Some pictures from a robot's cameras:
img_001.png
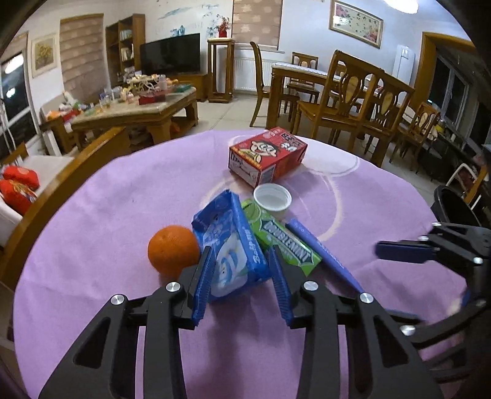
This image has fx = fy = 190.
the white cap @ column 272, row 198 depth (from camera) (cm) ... 18.2
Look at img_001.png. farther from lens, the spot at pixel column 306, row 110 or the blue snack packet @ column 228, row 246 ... spot at pixel column 306, row 110
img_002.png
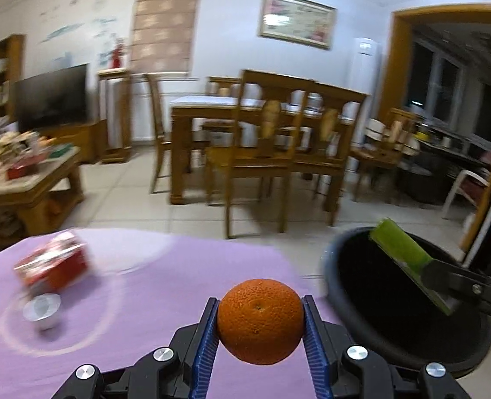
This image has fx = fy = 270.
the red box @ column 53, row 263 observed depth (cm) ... 23.1
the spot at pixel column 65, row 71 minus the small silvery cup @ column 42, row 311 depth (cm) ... 225.0
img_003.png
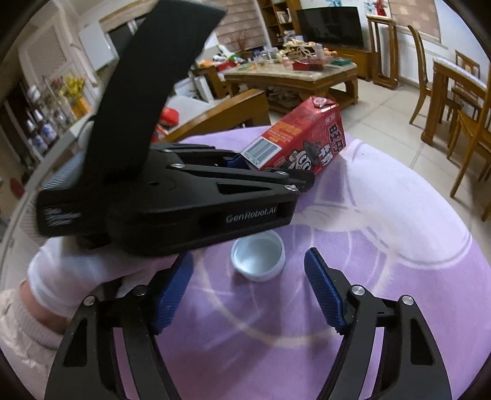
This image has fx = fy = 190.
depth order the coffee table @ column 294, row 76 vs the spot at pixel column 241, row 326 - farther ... coffee table @ column 294, row 76
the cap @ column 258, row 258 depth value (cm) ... 14.8
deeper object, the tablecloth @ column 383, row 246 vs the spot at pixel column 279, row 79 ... spot at pixel column 279, row 79
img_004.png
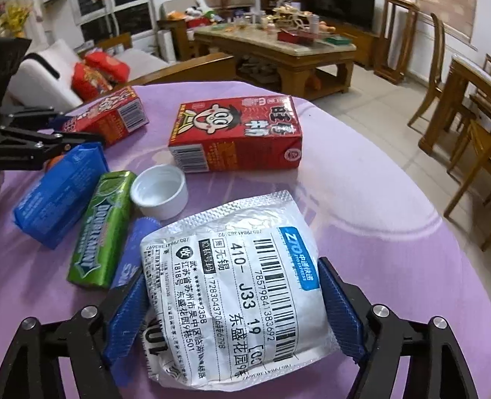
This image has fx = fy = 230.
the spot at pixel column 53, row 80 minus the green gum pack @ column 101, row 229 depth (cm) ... 44.0
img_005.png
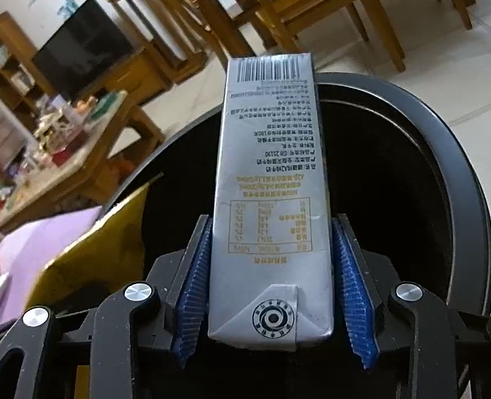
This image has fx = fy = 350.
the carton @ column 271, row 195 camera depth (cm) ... 11.9
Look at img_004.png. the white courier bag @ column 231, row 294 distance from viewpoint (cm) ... 8.3
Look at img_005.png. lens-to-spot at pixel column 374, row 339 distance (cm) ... 7.1
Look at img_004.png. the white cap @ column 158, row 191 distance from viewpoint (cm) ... 13.5
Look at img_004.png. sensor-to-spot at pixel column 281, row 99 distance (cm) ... 15.7
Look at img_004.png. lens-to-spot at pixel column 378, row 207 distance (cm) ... 13.9
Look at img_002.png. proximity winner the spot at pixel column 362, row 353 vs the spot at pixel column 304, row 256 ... spot at pixel column 362, row 353
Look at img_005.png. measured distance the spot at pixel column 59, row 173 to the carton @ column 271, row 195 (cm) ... 201.4
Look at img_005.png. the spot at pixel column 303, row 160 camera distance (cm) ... 12.4
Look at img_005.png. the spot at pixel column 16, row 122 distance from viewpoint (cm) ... 387.1
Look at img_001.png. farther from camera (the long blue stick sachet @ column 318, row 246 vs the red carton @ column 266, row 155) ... red carton
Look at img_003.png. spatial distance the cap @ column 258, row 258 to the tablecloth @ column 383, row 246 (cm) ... 10.5
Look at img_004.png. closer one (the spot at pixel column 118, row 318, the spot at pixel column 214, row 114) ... spot at pixel column 118, row 318
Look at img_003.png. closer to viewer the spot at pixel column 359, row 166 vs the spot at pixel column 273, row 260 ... spot at pixel column 273, row 260
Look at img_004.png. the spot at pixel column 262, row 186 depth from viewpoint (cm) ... 15.2
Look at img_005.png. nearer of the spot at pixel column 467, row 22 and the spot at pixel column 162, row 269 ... spot at pixel column 162, row 269
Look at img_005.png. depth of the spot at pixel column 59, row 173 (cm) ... 181.3
